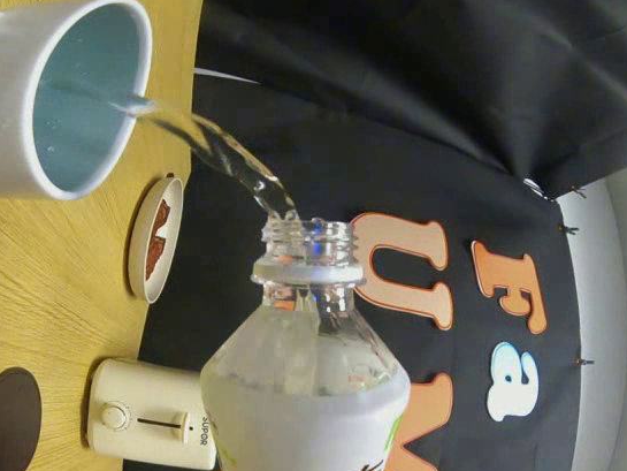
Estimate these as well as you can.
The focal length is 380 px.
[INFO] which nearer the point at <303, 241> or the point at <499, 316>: the point at <303, 241>
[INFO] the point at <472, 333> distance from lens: 81.8 cm
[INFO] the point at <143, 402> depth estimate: 31.1 cm
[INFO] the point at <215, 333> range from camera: 63.9 cm
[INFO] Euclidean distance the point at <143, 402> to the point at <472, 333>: 75.5 cm
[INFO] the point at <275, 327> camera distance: 9.1 cm
